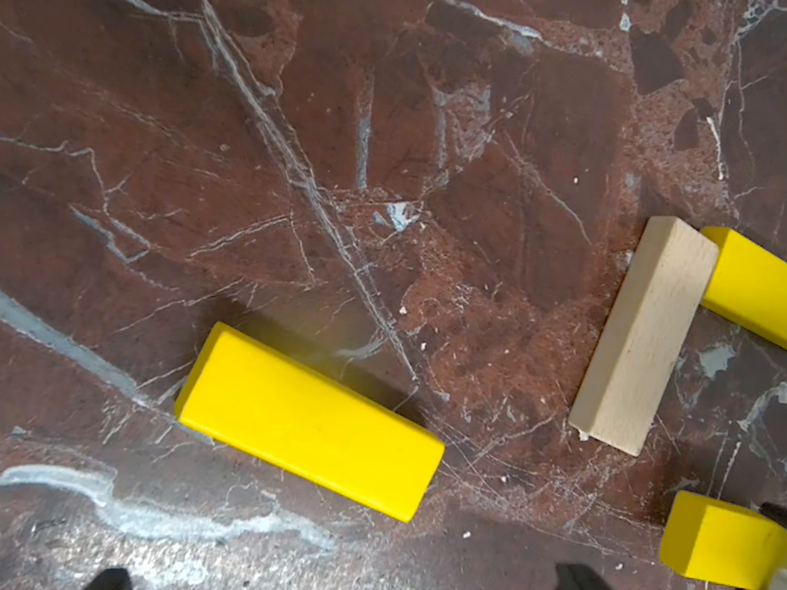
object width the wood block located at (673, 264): 32 millimetres
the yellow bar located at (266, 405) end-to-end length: 91 millimetres
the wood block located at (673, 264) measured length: 89 millimetres
